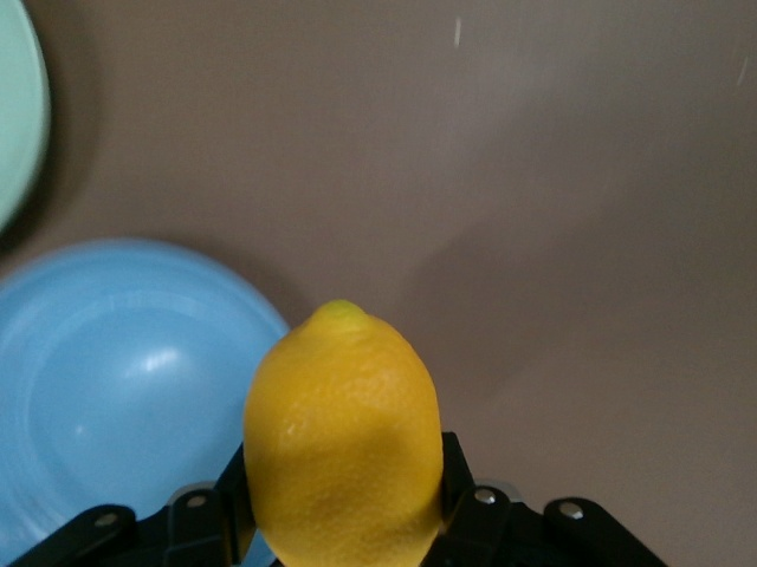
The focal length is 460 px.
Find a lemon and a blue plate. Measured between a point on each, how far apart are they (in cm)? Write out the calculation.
Lemon: at (343, 428), depth ≈ 12.9 cm
Blue plate: at (135, 341), depth ≈ 23.4 cm
Gap across the image ≈ 11.6 cm
Depth gap = 23.4 − 12.9 = 10.5 cm
Total distance = √(gap across the image² + depth gap²) = √(11.6² + 10.5²) = 15.6 cm
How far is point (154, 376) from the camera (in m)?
0.24
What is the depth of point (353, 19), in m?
0.24
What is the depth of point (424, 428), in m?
0.14
